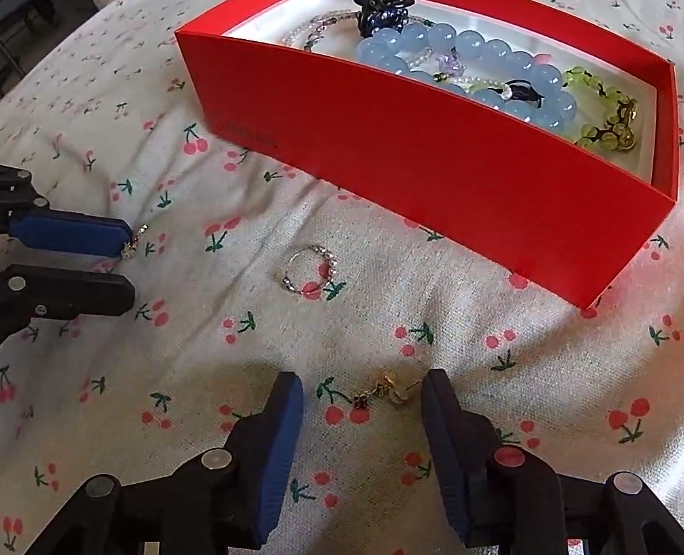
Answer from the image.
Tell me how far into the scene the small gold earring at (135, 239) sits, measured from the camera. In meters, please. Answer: 0.153 meters
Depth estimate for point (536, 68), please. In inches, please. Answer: 4.5 inches
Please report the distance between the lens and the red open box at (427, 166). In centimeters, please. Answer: 11.3 centimeters
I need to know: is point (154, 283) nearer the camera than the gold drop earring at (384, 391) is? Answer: no
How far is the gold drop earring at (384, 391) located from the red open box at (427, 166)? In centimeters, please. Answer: 6.7 centimeters
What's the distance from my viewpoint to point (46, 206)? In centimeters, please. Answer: 14.3 centimeters
